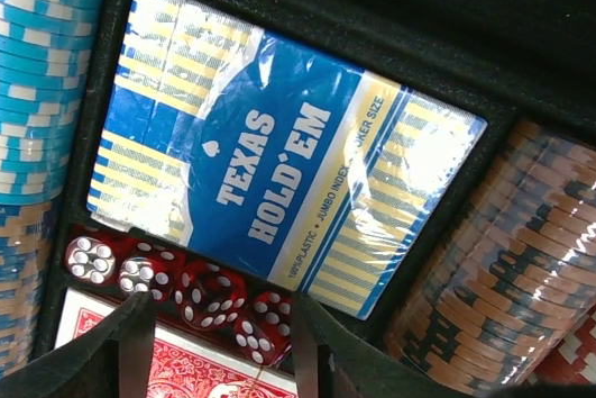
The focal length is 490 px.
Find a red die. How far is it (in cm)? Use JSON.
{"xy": [210, 288], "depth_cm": 15.2}
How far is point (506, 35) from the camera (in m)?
0.097
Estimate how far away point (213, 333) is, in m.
0.161
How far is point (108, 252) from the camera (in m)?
0.151
